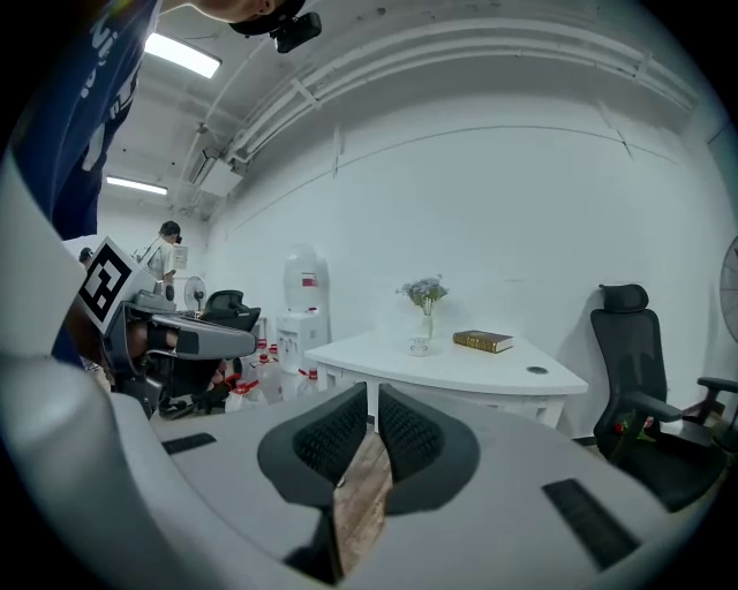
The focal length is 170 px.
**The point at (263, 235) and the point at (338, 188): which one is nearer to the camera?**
point at (338, 188)

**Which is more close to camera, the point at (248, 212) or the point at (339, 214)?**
point at (339, 214)

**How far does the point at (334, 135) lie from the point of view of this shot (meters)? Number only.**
1.45

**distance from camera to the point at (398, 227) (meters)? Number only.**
1.16

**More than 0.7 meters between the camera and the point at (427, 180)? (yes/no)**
Yes

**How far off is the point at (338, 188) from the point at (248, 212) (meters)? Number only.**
1.89

